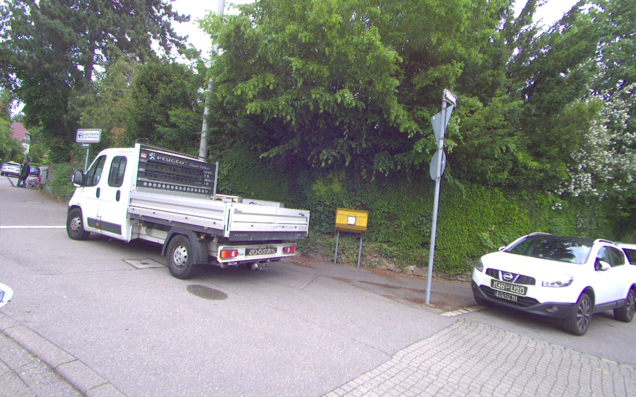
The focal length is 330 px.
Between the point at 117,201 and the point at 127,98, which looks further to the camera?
the point at 127,98

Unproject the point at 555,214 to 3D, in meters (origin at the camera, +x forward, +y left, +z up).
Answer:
(9.85, -7.11, -0.22)

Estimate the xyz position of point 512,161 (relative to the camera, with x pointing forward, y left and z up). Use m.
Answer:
(8.72, -5.15, 1.18)

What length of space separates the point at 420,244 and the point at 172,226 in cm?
636

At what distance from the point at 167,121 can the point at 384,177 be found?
24.3 ft

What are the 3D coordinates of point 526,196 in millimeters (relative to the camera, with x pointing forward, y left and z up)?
(9321, -5910, 306)

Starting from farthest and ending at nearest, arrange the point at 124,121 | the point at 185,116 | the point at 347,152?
the point at 124,121, the point at 185,116, the point at 347,152

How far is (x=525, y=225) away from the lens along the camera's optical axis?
9296 mm

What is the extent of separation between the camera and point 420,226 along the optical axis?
8.83m

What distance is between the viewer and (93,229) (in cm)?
719

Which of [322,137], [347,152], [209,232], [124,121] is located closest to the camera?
[209,232]

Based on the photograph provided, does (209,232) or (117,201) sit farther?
(117,201)

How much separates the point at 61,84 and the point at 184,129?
11837 millimetres

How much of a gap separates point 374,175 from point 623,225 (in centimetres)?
1210

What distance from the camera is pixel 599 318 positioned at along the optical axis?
6865 millimetres

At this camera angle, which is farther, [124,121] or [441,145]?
[124,121]

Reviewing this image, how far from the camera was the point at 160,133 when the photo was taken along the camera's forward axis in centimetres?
1083

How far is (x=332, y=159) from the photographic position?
827 cm

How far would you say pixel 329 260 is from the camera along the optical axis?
30.1 ft

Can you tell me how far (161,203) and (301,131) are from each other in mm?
3713

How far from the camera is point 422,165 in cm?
840

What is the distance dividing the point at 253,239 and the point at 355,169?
4054 millimetres

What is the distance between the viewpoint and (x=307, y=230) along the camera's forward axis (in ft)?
21.3
